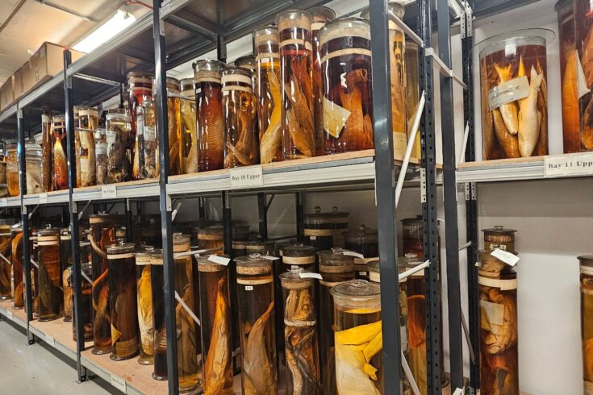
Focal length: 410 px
What's the small glass jar @ x=209, y=114's width, in centimetres?
Answer:
Around 9 centimetres.
check: width of the metal brace bar @ x=444, y=67 < 6 centimetres?
Answer:
Yes.
Is the width of the white paper label @ x=508, y=92 above 10 centimetres?
Answer:
No.
